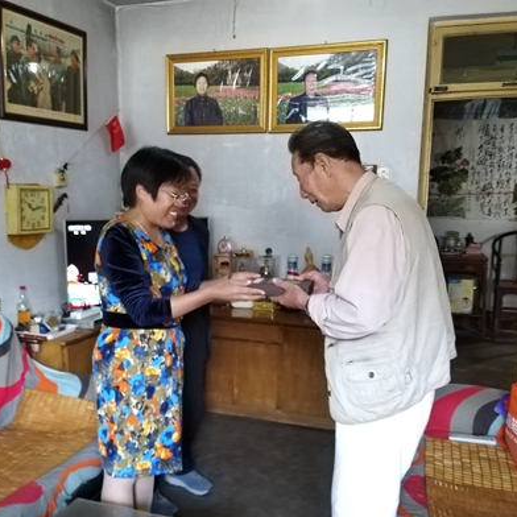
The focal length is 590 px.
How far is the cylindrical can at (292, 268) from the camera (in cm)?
401.6
